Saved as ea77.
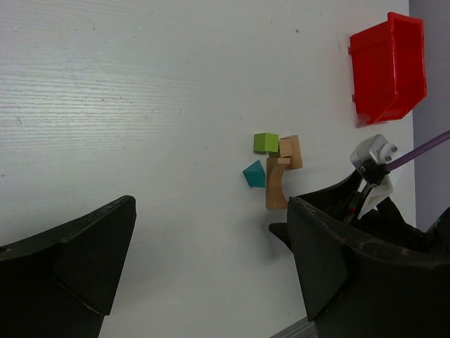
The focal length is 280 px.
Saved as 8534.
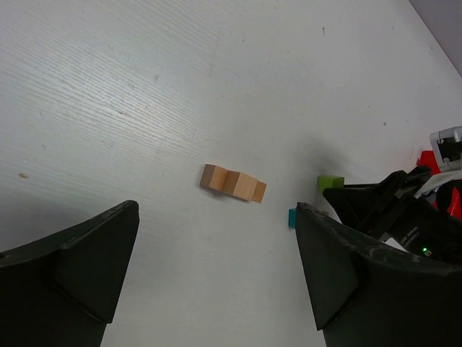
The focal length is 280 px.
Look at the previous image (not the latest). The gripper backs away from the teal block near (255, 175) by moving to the left.
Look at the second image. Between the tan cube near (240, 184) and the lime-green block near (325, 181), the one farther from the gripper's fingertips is the lime-green block.
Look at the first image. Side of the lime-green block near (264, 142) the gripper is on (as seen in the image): left
